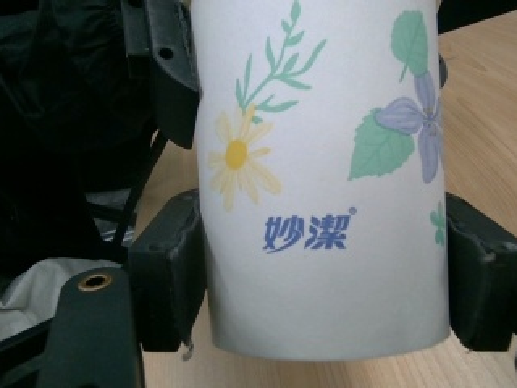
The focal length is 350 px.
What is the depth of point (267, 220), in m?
0.07
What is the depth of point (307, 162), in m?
0.07
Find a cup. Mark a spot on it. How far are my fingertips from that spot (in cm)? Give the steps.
Where the fingertips would meet: at (311, 214), depth ≈ 11.2 cm
Cup: at (322, 162), depth ≈ 6.9 cm
Ahead = object depth - fingertip depth = 6.9 - 11.2 = -4.3 cm
Right of the fingertips ≈ -0.1 cm
Down from the fingertips ≈ -1.3 cm
Total distance = √(ahead² + right² + down²) = √((-4.3)² + (-0.1)² + (-1.3)²) = 4.5 cm
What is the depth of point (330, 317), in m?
0.07
